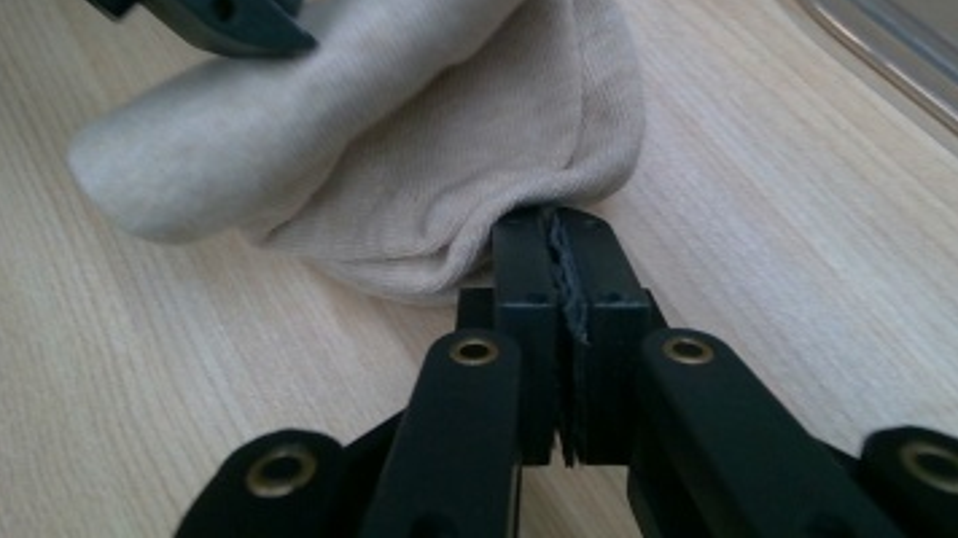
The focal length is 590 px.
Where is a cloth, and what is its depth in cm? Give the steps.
Location: (466, 146)
Edge pixels: (317, 0), (480, 251)
Size in pixels = sqrt((480 - 317)^2 + (251 - 0)^2) = 299 px
Real size ≈ 4.2 cm
Depth = focal length * real size / size in pixels = 590 * 4.2 / 299 = 8.3 cm
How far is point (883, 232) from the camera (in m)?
0.114
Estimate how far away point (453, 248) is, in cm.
8.9
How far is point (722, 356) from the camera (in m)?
0.057
